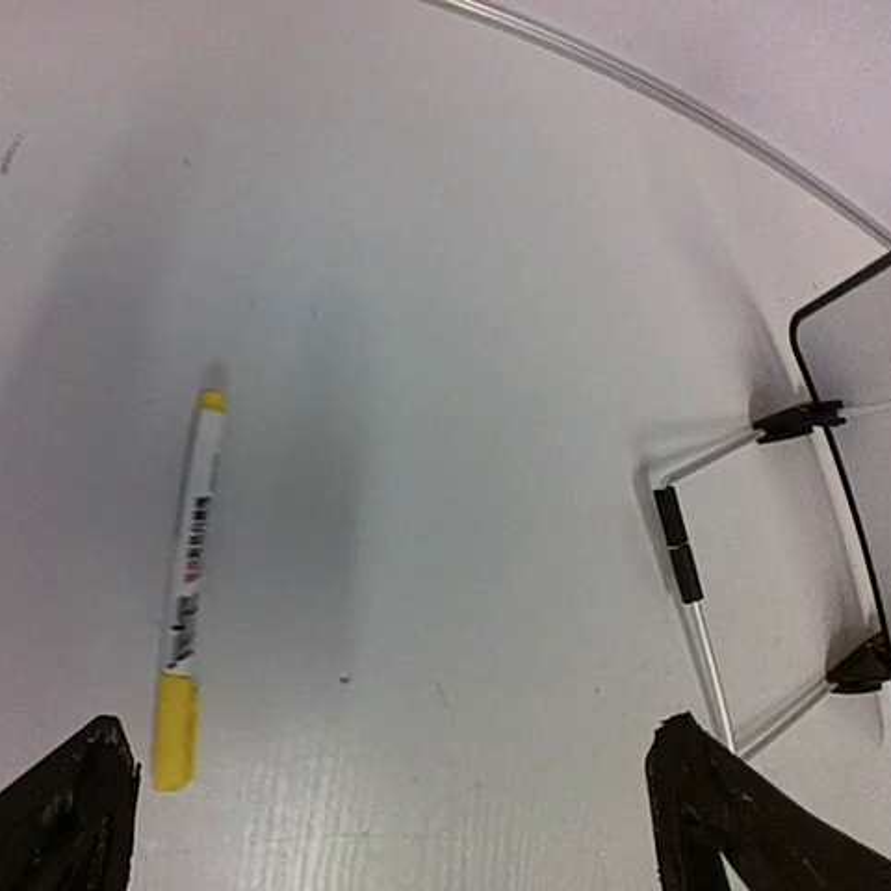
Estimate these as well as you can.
Q1. Whether the marker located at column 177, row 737 is to the gripper's right. (yes/no)
A1. No.

Q2. How much reach is still needed along the approach axis to get level with the marker in mm? Leave out the unit.
A2. 66

